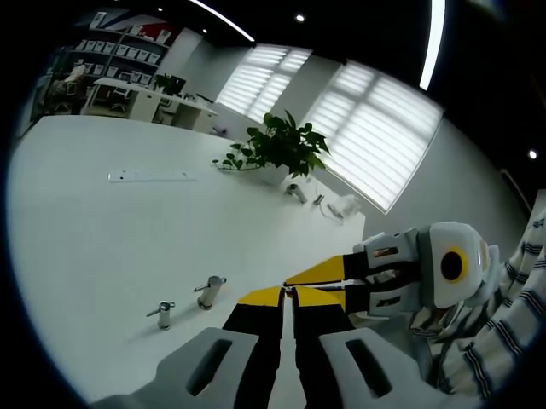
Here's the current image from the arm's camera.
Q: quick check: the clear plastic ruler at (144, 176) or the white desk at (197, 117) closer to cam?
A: the clear plastic ruler
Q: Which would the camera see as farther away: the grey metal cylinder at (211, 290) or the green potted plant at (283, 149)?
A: the green potted plant
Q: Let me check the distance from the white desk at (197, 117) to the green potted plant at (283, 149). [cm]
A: around 266.8 centimetres
